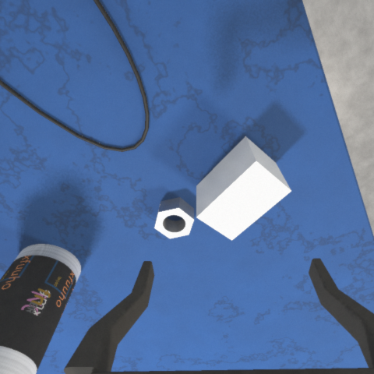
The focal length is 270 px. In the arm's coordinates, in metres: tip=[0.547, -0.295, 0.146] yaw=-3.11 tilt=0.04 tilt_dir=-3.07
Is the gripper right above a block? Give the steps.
Block: at (240, 189)
Spot straight below the gripper: (221, 197)
Gap right in the picture ≈ 0.013 m
Gap up in the picture ≈ 0.007 m
Picture right, in the arm's axes = (cos(yaw), sin(yaw)) = (cos(-3.11), sin(-3.11)) = (-1.000, -0.032)
Picture up, in the arm's axes = (-sin(yaw), cos(yaw)) = (0.032, -1.000)
Move = gap right × picture right + gap up × picture up = 0.013 × (-1.000, -0.032) + 0.007 × (0.032, -1.000) = (-0.013, -0.007) m
New position = tip + move = (0.547, -0.295) + (-0.013, -0.007) = (0.534, -0.302) m
Distance to move = √((-0.013)² + (-0.007)²) = 0.015 m
Lined up (within 0.02 m)? 0.015 < 0.02, so yes
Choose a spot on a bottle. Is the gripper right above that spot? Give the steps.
Bottle: at (20, 313)
Spot straight below the gripper: (221, 197)
Gap right in the picture ≈ -0.161 m
Gap up in the picture ≈ -0.083 m
Picture right, in the arm's axes = (cos(yaw), sin(yaw)) = (cos(-3.11), sin(-3.11)) = (-1.000, -0.032)
Picture up, in the arm's axes = (-sin(yaw), cos(yaw)) = (0.032, -1.000)
Move = gap right × picture right + gap up × picture up = -0.161 × (-1.000, -0.032) + (-0.083) × (0.032, -1.000) = (0.158, 0.088) m
New position = tip + move = (0.547, -0.295) + (0.158, 0.088) = (0.705, -0.207) m
Distance to move = √(0.158² + 0.088²) = 0.181 m
Lined up (within 0.02 m)? 0.181 ≥ 0.02, so no
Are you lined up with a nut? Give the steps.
Nut: at (174, 225)
Spot straight below the gripper: (221, 197)
Gap right in the picture ≈ -0.042 m
Gap up in the picture ≈ -0.056 m
Picture right, in the arm's axes = (cos(yaw), sin(yaw)) = (cos(-3.11), sin(-3.11)) = (-1.000, -0.032)
Picture up, in the arm's axes = (-sin(yaw), cos(yaw)) = (0.032, -1.000)
Move = gap right × picture right + gap up × picture up = -0.042 × (-1.000, -0.032) + (-0.056) × (0.032, -1.000) = (0.040, 0.057) m
New position = tip + move = (0.547, -0.295) + (0.040, 0.057) = (0.587, -0.238) m
Distance to move = √(0.040² + 0.057²) = 0.070 m
Lined up (within 0.02 m)? 0.070 ≥ 0.02, so no
